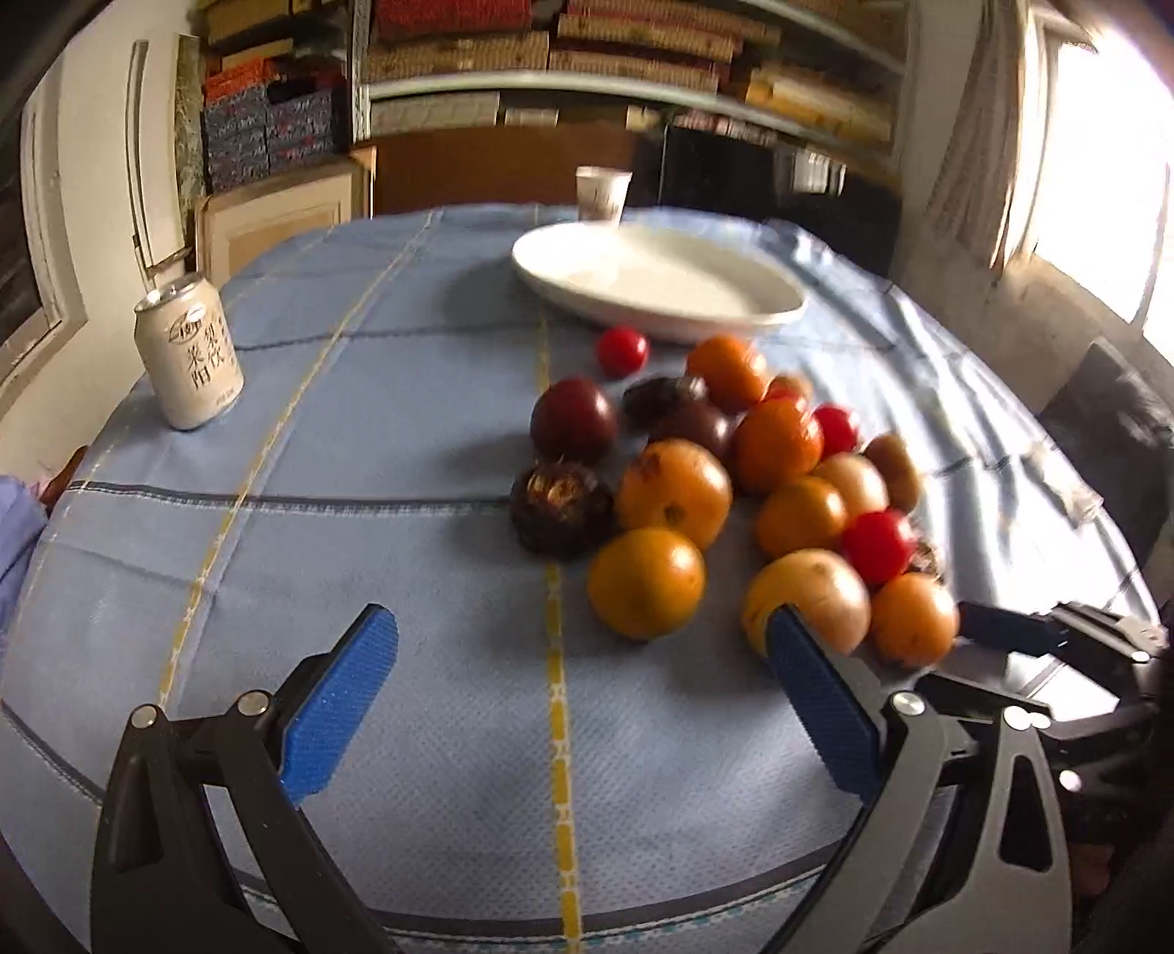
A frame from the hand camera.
(1) If depth keying removed only the more distant of the paper cup and the orange fruit at [646, 584], would the orange fruit at [646, 584] disappear from the picture?
Solution: No.
(2) If a function returns true when its first argument is farther from the camera, does `check(the paper cup, the orange fruit at [646, 584])` return true?
Solution: Yes.
